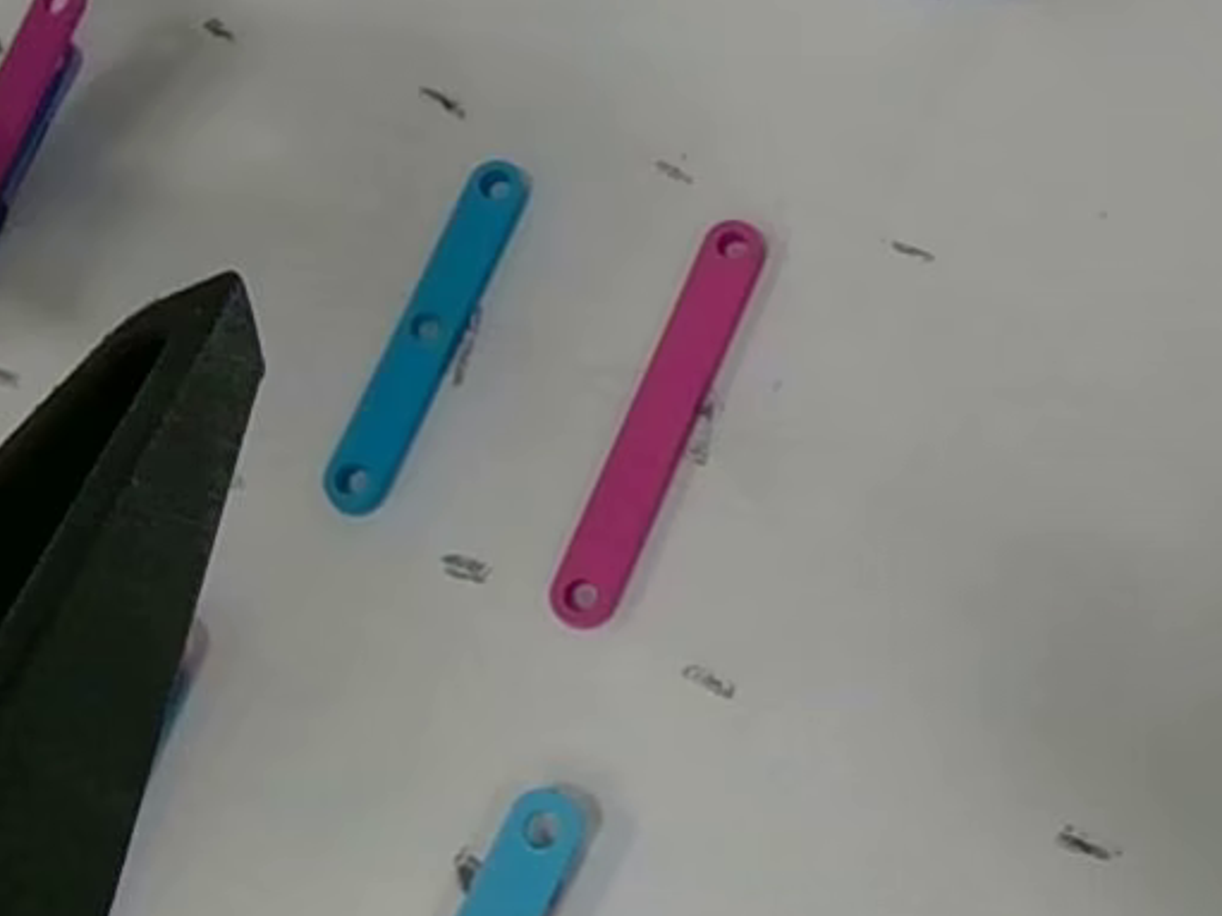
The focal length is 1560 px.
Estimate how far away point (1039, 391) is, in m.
0.438
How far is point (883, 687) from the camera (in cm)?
41.0
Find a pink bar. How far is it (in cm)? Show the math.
Position in the image: (730, 261)
Edge pixels: (572, 625), (746, 226)
Span in the image = √((746 - 572)² + (625 - 226)²) = 435 px
True span ≈ 12.7 cm
Depth = focal length × true span / span in the image = 1560 × 12.7 / 435 = 45.5 cm
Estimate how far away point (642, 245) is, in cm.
47.4
